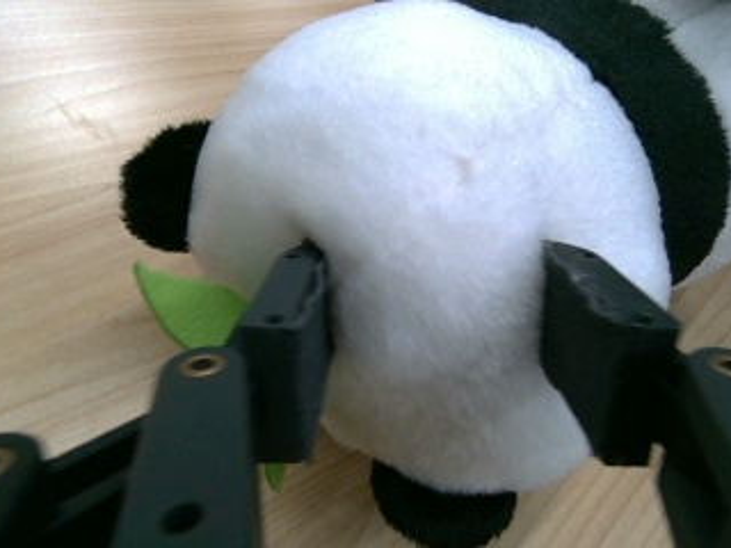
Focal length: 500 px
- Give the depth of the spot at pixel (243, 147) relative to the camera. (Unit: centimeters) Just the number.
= 10.6
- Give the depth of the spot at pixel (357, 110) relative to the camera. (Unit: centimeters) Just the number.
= 11.1
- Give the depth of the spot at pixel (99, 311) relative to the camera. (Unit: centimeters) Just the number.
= 16.4
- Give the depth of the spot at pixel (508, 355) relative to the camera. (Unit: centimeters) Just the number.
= 9.3
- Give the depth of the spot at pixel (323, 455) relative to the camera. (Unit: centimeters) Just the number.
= 15.6
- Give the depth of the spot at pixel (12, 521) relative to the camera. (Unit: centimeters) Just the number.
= 5.1
